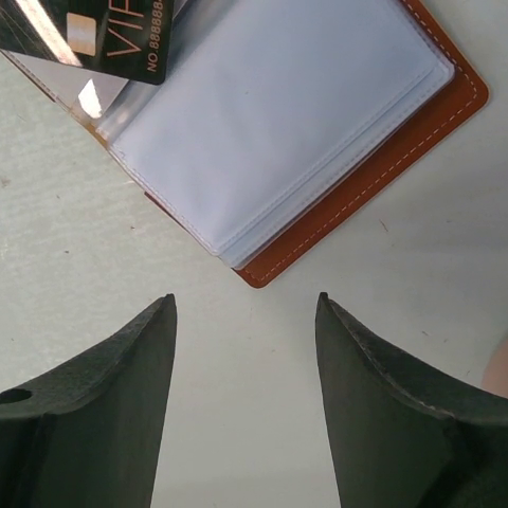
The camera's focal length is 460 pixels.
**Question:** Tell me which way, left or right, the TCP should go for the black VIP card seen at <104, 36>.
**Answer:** Left.

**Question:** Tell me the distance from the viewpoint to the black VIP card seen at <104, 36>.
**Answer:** 14cm.

